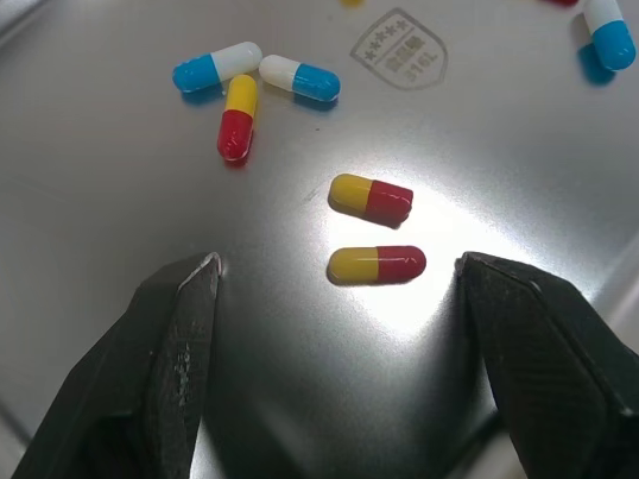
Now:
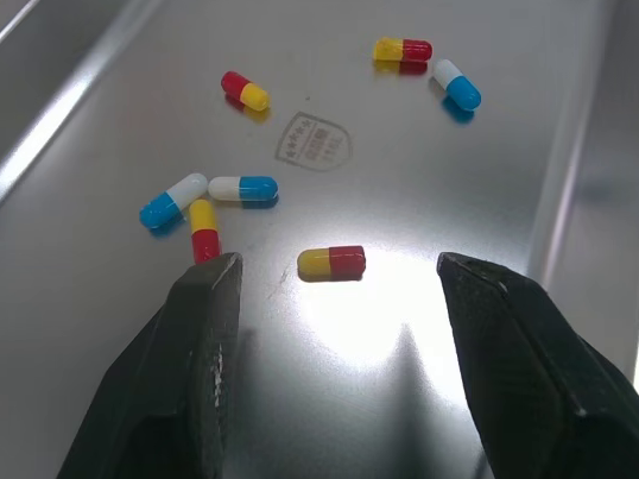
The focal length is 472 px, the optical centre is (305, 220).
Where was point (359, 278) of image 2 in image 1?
[395, 227]
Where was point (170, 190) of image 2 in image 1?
[216, 54]
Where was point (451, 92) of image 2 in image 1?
[598, 40]
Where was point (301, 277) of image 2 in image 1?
[329, 202]
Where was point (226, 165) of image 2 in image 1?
[290, 45]
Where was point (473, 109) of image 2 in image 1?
[617, 71]
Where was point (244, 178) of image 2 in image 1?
[304, 66]
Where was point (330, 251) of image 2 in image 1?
[374, 185]
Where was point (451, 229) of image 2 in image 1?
[527, 208]
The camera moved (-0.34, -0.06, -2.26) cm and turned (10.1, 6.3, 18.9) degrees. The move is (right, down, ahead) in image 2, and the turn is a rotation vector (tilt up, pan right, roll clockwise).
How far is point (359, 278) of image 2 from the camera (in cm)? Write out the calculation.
Same point in image 1: (395, 227)
Lens distortion: small
Corrected for the turn = (395, 227) rotated by (-10.1, -6.3, -18.9) degrees = (355, 288)
Disparity in y = 288 - 278 = 10 px
Pixels from centre = 288 - 220 = 68 px
Depth = (focal length * move down - pixels from centre * move ahead) / disparity = (472 * (-0.06) - 68 * (-2.26)) / 10 = (-28.32 - (-153.68)) / 10 = 125.36 / 10 = 12.5 cm
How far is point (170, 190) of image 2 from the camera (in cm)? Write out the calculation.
Same point in image 1: (216, 54)
Lens distortion: small
Corrected for the turn = (216, 54) rotated by (-10.1, -6.3, -18.9) degrees = (131, 183)
Disparity in x = 131 - 170 = -39 px
Pixels from centre = 131 - 305 = -174 px
Depth = (focal length * move right - pixels from centre * move ahead) / disparity = (472 * (-0.34) - (-174) * (-2.26)) / (-39) = (-160.48 - 393.24) / (-39) = -553.72 / (-39) = 14.2 cm
